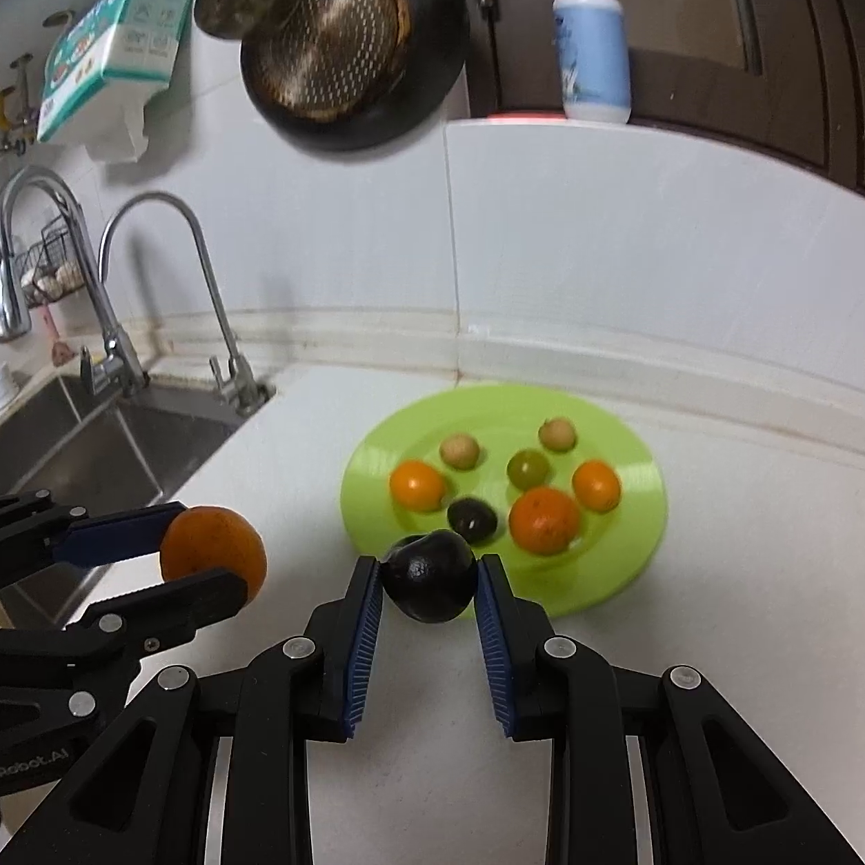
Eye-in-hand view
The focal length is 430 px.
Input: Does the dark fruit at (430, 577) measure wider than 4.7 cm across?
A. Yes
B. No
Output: B
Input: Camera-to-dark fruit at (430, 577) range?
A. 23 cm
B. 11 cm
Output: B
